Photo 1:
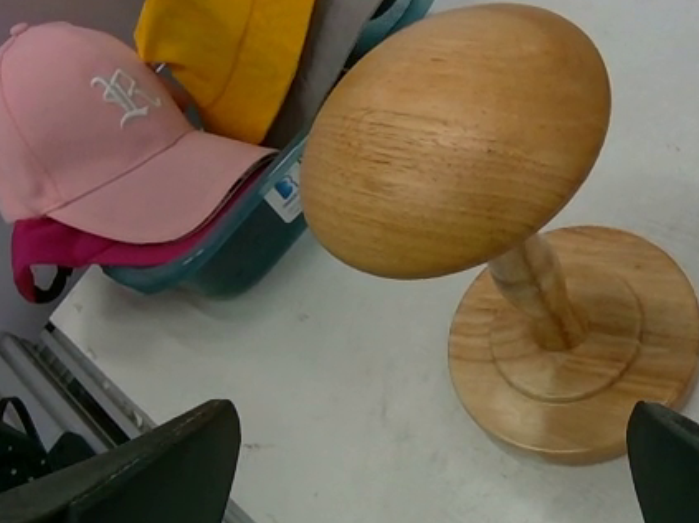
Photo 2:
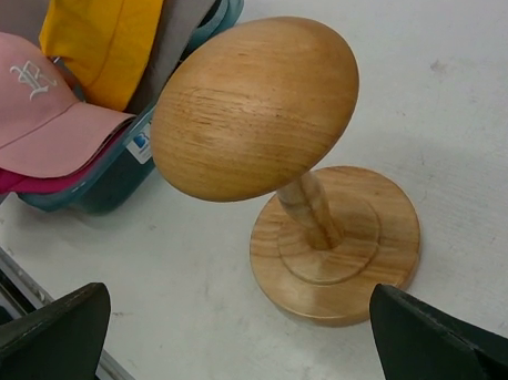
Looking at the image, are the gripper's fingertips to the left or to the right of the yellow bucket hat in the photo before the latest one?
right
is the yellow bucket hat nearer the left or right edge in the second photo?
left
